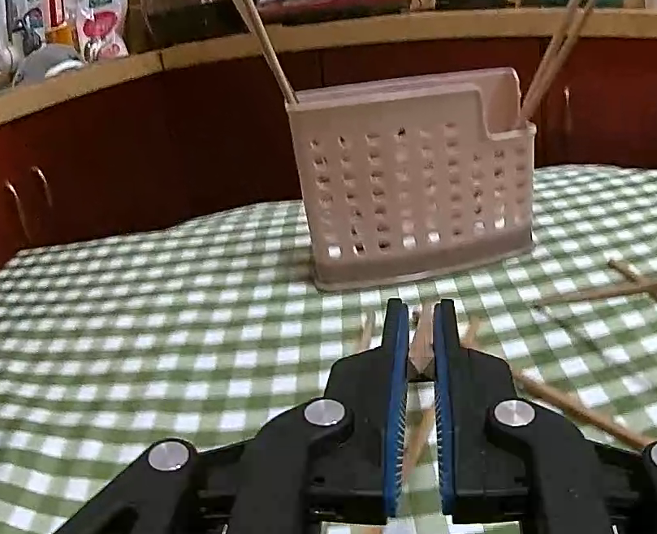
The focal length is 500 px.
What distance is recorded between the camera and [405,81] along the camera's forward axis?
37.4 cm

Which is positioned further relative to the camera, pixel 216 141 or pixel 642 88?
pixel 216 141

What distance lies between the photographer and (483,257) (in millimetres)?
389

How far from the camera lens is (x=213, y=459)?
7.6 centimetres

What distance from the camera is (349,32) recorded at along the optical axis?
74.1cm

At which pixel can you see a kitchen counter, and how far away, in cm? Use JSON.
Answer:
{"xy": [503, 26], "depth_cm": 63.9}

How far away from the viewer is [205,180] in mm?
1016

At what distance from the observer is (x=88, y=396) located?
1.032 ft

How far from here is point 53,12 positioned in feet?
3.34

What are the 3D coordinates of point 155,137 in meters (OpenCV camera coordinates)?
(-0.353, -0.243, 0.939)

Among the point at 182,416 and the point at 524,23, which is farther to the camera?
the point at 524,23

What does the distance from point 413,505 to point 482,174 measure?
0.801 ft

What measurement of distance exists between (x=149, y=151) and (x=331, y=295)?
690 mm

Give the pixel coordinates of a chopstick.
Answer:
[422, 359]

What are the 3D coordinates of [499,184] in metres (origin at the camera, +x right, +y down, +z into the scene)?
(0.130, -0.062, 0.362)

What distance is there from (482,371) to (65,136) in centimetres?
83.1

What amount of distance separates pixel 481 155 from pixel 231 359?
0.23 metres

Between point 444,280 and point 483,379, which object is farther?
point 444,280

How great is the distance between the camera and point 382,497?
0.220ft

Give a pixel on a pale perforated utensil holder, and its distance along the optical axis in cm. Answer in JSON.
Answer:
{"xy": [418, 188], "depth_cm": 35.6}
